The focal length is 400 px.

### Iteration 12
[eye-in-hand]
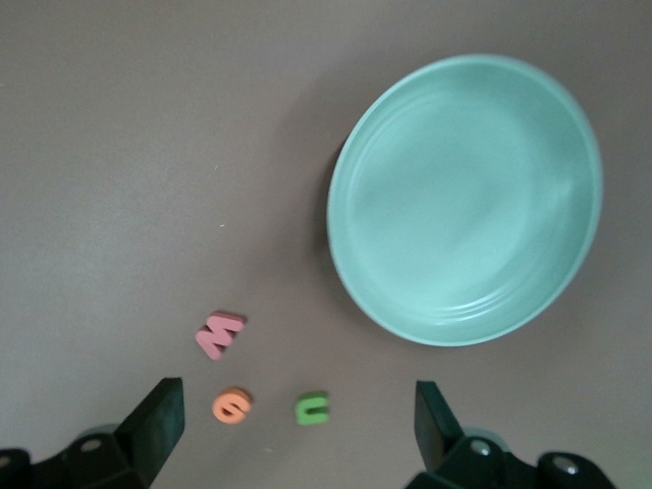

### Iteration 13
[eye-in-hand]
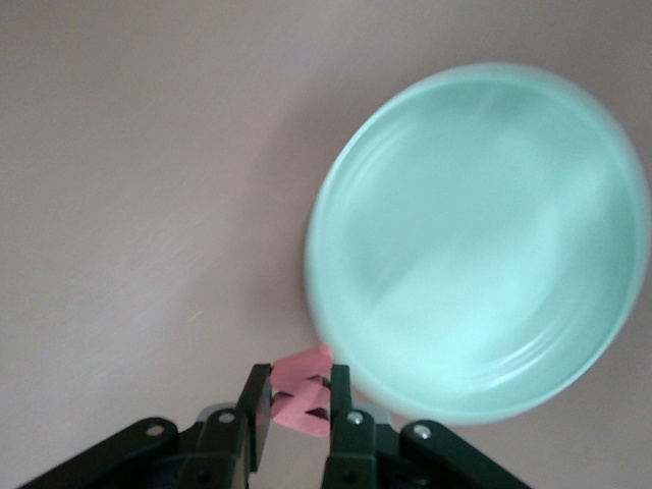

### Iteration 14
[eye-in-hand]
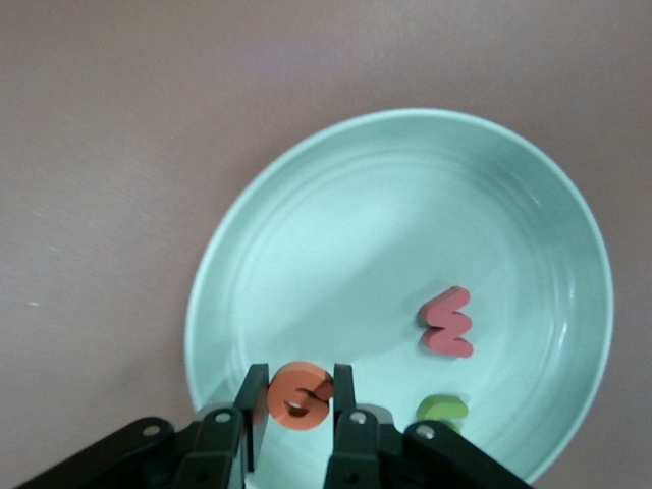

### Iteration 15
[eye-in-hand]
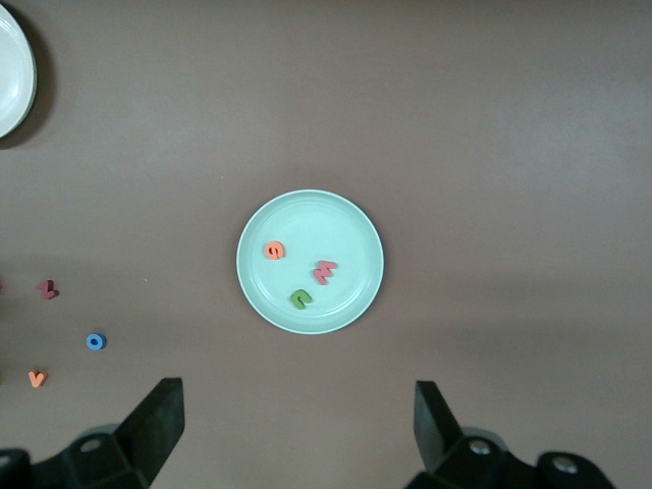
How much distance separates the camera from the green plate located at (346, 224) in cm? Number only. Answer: 54.0
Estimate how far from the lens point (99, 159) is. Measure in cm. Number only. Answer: 54.8
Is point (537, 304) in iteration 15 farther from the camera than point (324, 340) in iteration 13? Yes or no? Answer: Yes
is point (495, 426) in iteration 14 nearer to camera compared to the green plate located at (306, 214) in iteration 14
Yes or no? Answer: No
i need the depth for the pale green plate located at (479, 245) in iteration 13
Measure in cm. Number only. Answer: 24.1
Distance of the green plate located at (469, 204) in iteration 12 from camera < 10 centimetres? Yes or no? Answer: No
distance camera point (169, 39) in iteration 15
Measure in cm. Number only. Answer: 51.9
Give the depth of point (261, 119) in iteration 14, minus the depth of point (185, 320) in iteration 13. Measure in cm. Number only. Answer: -5.4
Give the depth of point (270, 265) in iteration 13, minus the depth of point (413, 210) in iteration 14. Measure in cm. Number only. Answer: 4.4
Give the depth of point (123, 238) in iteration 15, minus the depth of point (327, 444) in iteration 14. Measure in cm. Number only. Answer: 36.8
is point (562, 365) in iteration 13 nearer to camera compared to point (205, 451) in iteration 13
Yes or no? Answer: No
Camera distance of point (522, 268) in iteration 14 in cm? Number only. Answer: 19.9
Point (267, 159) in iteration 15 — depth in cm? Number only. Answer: 53.7
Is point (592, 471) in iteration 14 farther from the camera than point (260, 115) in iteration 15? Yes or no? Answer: No
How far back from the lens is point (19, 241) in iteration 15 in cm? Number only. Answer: 57.0
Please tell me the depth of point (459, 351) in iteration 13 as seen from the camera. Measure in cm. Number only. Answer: 24.8
